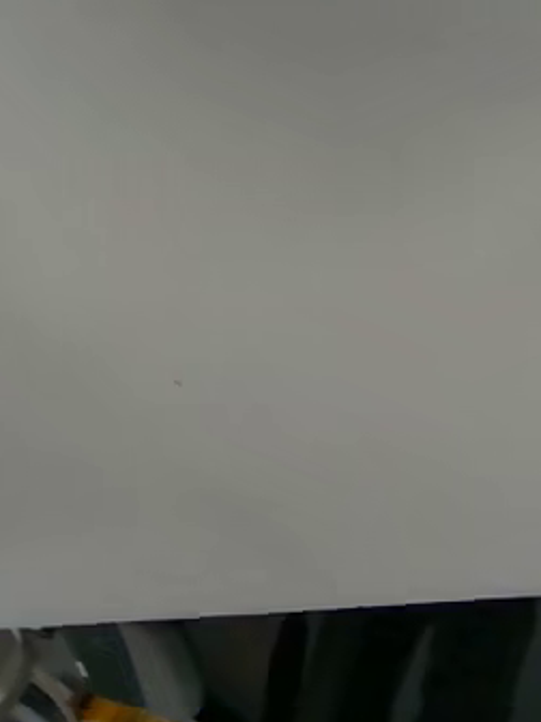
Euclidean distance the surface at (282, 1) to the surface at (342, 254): 8cm
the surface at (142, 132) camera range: 27cm
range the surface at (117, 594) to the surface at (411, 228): 38cm
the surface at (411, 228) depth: 25cm
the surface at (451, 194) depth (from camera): 24cm
